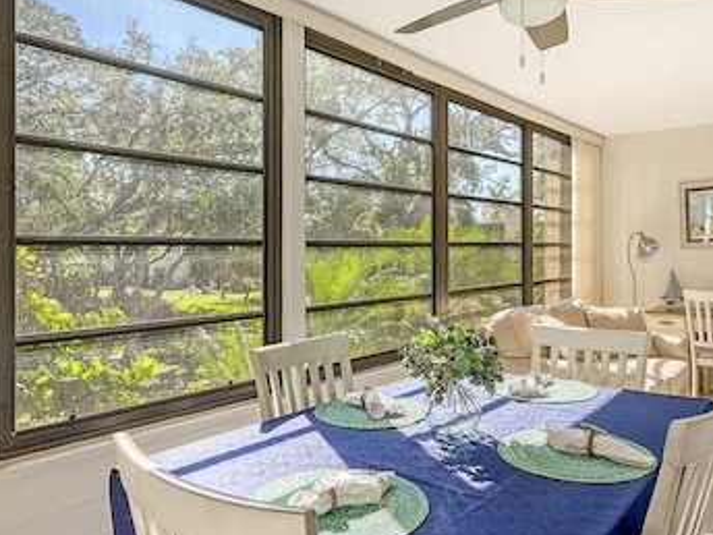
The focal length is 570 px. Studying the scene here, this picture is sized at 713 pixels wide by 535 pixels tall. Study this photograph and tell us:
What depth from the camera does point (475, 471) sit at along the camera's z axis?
1.40 metres

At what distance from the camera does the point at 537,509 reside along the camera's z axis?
3.93 feet

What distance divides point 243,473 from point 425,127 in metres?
2.83

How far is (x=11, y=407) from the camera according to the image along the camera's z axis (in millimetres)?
1960

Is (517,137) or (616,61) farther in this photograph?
(517,137)

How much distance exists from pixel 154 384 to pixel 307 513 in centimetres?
181

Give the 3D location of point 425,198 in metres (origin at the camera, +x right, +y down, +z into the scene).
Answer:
(0.46, -0.46, 3.71)

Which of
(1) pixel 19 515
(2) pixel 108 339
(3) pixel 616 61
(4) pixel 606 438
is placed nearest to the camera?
(4) pixel 606 438

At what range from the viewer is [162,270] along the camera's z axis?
2371mm

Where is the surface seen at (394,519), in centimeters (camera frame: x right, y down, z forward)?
(8, 51, 117)

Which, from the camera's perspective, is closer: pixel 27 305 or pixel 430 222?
pixel 27 305

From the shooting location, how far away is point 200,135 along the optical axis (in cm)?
249

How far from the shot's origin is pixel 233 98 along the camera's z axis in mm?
2621

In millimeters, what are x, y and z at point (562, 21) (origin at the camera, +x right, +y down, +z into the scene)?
(843, -1001, 2266)

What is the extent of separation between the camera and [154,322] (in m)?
2.34

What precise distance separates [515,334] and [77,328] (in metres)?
2.65

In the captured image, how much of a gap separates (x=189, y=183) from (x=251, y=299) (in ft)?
1.98

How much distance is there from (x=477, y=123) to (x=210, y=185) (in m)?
2.44

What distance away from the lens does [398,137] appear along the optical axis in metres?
3.54

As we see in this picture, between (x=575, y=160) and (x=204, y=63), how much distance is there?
13.3 ft

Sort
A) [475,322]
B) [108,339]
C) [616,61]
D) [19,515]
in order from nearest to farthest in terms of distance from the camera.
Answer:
1. [19,515]
2. [108,339]
3. [616,61]
4. [475,322]

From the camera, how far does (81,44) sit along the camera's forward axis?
2140 mm
